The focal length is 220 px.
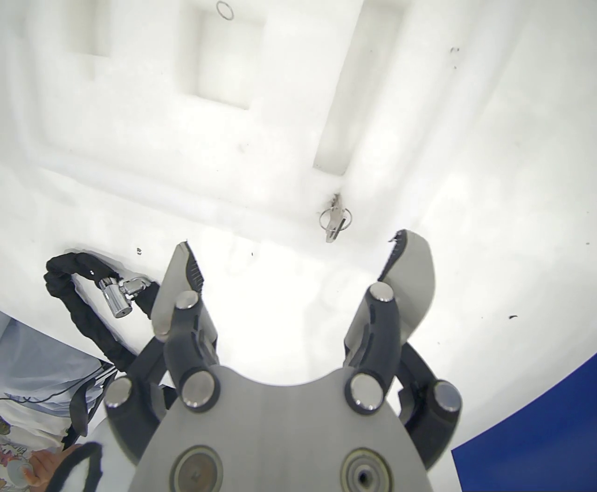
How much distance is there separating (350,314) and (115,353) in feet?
1.14

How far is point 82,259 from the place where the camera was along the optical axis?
0.24 metres

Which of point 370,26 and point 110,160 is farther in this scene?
point 110,160

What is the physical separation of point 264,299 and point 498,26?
264 mm

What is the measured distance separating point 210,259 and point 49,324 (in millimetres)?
393

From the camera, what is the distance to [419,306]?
0.264 ft

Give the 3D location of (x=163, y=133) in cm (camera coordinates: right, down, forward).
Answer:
(-8.2, -6.7, 14.2)

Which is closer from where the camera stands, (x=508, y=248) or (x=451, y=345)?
(x=508, y=248)

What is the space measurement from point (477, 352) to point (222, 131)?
334 millimetres

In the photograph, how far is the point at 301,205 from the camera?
0.492 feet

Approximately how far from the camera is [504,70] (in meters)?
0.12

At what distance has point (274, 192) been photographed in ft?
0.49

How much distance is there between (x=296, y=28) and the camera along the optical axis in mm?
109

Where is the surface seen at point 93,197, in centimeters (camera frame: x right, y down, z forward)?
(-19.9, -4.1, 21.9)

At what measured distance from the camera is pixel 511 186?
0.503 feet

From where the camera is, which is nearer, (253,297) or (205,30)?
(205,30)

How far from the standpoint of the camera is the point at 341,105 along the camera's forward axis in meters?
0.12

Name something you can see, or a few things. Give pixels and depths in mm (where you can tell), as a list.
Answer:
- white foam block [140, 140]: 145 mm
- small silver key [335, 218]: 150 mm
- loose ring [224, 9]
